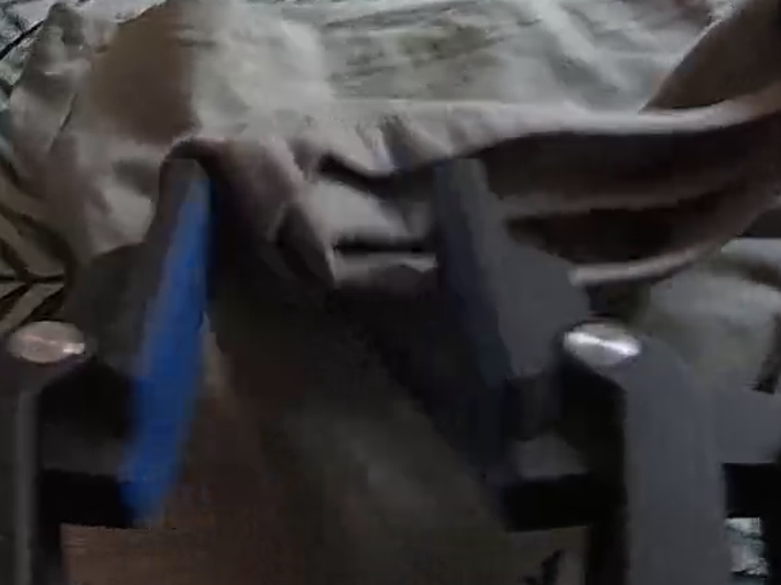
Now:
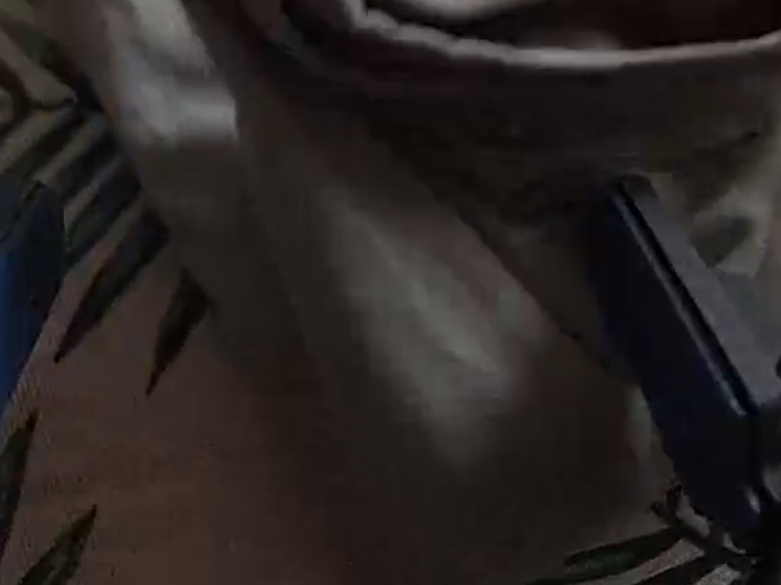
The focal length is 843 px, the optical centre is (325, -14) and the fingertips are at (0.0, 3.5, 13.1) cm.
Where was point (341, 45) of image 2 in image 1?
[257, 237]
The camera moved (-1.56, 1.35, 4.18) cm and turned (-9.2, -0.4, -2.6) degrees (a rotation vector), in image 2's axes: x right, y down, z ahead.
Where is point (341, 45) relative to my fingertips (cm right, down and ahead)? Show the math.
Same point in image 1: (257, 237)
Lens distortion: small
Corrected for the turn = (257, 237) rotated by (9.2, 0.4, 2.6) degrees = (257, 92)
Shift in x = 257 - 341 = -84 px
Pixels from centre = 257 - 325 = -68 px
Depth = (focal length × move right - pixels from centre × move ahead) / shift = (843 × (-1.56) - (-68) × 4.18) / (-84) = (-1315.08 - (-284.24)) / (-84) = -1030.84 / (-84) = 12.3 cm
Right of the camera = (x - centre x) × depth / focal length = (341 - 325) × 12.3 / 843 = 0.2 cm
Down from the camera = (y - centre y) × depth / focal length = (45 - (-14)) × 12.3 / 843 = 0.9 cm
From the fingertips = (right, down, depth) - fingertips = (0.2, 0.9, 12.3) - (0.0, 3.5, 13.1) = (0.2, -2.6, -0.8) cm
If I closed now, would that point be between the fingertips? no
